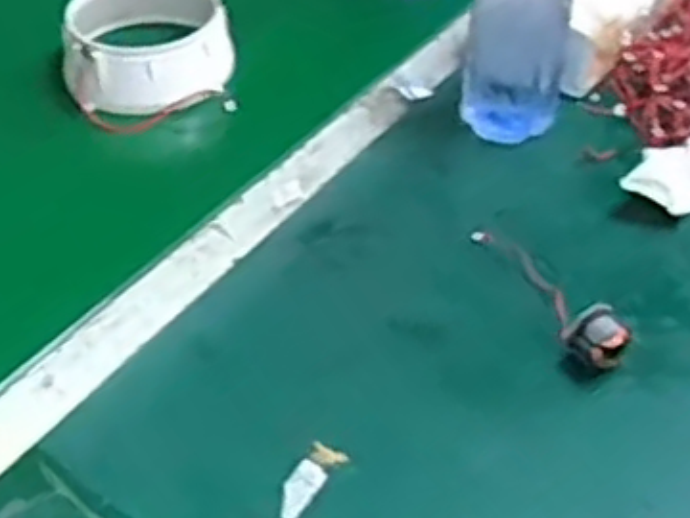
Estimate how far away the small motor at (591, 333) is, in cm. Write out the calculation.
Endpoints: (567, 359), (618, 314)
True size ≈ 3.7 cm
Size in pixels = √((618 − 567)² + (359 − 314)²) = 68 px
Focal length ≈ 1120 px
Depth = focal length × true size / size in pixels = 1120 × 3.7 / 68 = 60.9 cm
